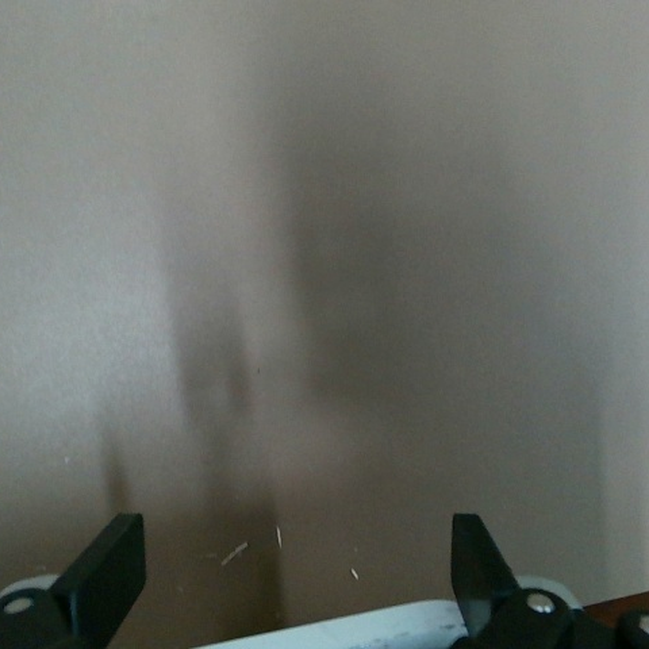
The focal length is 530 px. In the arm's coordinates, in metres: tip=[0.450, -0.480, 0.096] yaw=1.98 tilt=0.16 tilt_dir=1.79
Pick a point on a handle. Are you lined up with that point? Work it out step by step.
Handle: pixel (354, 629)
Spot straight below the gripper: (279, 429)
Offset right in the picture ≈ 0.011 m
Offset up in the picture ≈ -0.011 m
Picture right, in the arm's axes = (cos(yaw), sin(yaw)) = (cos(1.98), sin(1.98)) = (-0.398, 0.917)
Picture up, in the arm's axes = (-sin(yaw), cos(yaw)) = (-0.917, -0.398)
Move = offset right × picture right + offset up × picture up = 0.011 × (-0.398, 0.917) + (-0.011) × (-0.917, -0.398) = (0.006, 0.014) m
Target = tip + move = (0.450, -0.480) + (0.006, 0.014) = (0.456, -0.466) m
Distance to move = √(0.006² + 0.014²) = 0.015 m
Lined up (within 0.02 m)? 0.015 < 0.02, so yes
